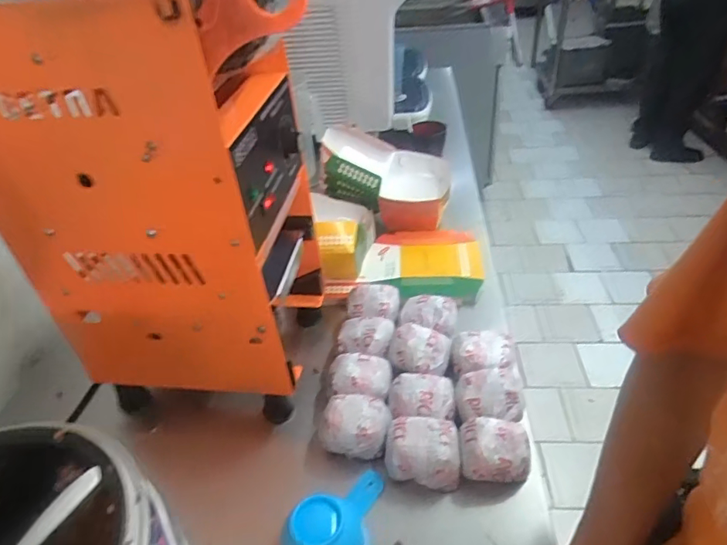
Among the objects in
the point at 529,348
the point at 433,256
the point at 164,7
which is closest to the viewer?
the point at 164,7

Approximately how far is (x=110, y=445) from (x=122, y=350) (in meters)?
0.236

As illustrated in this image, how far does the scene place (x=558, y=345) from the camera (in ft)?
5.942

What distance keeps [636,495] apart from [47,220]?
58.9cm

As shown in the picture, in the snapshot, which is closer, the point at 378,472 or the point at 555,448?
the point at 378,472

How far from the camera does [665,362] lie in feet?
1.336

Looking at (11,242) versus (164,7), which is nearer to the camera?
(164,7)

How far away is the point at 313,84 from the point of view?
112.8 cm

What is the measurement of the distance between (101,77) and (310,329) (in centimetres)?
47.7

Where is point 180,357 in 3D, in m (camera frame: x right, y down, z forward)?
(-0.216, 0.101, 0.599)

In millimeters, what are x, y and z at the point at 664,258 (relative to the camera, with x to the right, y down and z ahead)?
(1316, -59, 2221)

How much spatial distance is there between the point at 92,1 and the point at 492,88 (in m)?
1.910

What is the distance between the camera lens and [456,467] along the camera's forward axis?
53.8 cm

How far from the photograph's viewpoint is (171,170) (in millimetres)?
439

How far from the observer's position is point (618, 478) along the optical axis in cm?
42.2

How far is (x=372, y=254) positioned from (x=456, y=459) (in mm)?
418

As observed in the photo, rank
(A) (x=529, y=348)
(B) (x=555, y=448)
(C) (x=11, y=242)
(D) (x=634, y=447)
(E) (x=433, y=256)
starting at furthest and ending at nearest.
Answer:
(A) (x=529, y=348)
(B) (x=555, y=448)
(E) (x=433, y=256)
(C) (x=11, y=242)
(D) (x=634, y=447)

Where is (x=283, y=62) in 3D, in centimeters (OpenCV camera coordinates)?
(-9.1, -23.9, 57.6)

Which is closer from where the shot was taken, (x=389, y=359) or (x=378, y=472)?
(x=378, y=472)

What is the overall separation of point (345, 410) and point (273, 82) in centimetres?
39.4

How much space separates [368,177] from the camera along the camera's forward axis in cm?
88.8

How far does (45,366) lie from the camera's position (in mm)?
860

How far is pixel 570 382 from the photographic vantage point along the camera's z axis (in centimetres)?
170.1
